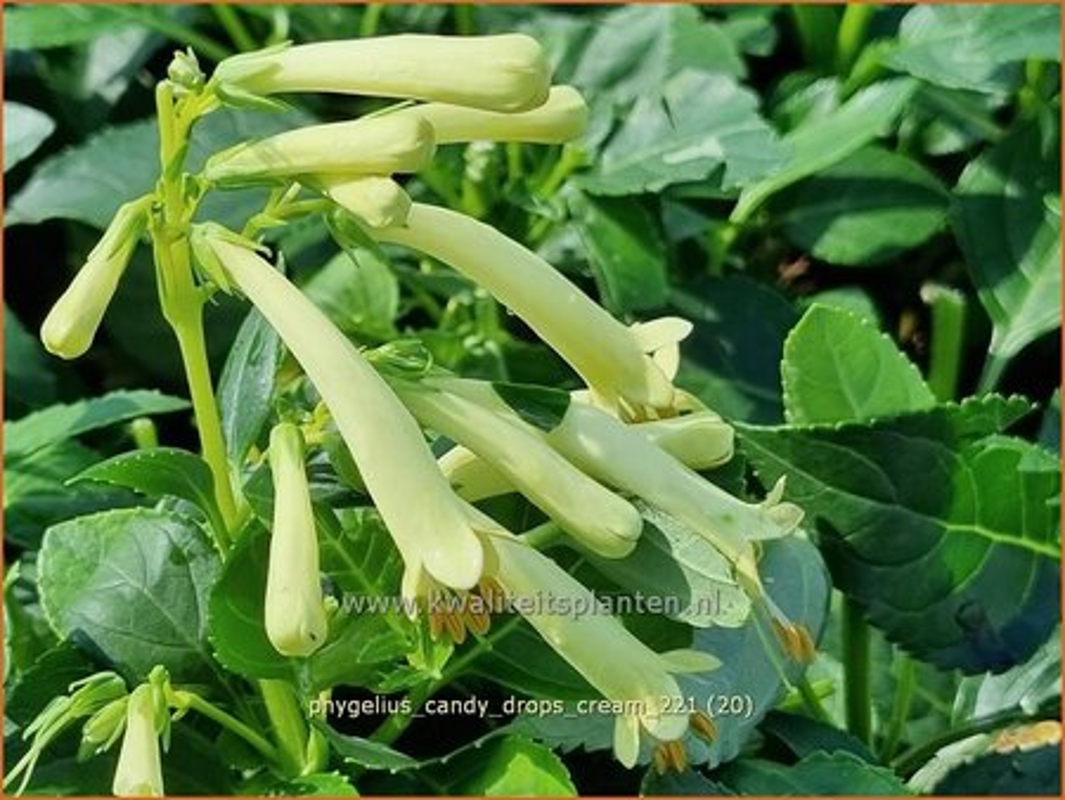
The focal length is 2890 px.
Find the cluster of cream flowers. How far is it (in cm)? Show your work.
Location: (469, 413)
Edge pixels: (270, 50), (696, 732)
Apparent size = sqrt((696 - 270)**2 + (732 - 50)**2) = 804 px
True size ~ 7.2 cm
Depth = focal length * true size / apparent size = 2890 * 7.2 / 804 = 25.9 cm
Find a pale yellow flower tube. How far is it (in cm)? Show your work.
Location: (365, 422)
Edge pixels: (204, 233), (474, 583)
Apparent size = sqrt((474 - 204)**2 + (583 - 233)**2) = 442 px
True size ~ 3.9 cm
Depth = focal length * true size / apparent size = 2890 * 3.9 / 442 = 25.5 cm
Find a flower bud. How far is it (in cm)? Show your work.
Location: (401, 69)
Edge pixels: (216, 69), (550, 69)
Apparent size = 550 - 216 = 334 px
True size ~ 3.0 cm
Depth = focal length * true size / apparent size = 2890 * 3.0 / 334 = 26.0 cm
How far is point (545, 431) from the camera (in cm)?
26.8
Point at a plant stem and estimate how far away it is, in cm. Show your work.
Location: (855, 673)
Edge pixels: (848, 597), (865, 742)
Apparent size = sqrt((865 - 848)**2 + (742 - 597)**2) = 146 px
True size ~ 1.6 cm
Depth = focal length * true size / apparent size = 2890 * 1.6 / 146 = 31.7 cm
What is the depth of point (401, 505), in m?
0.254
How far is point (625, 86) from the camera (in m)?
0.375
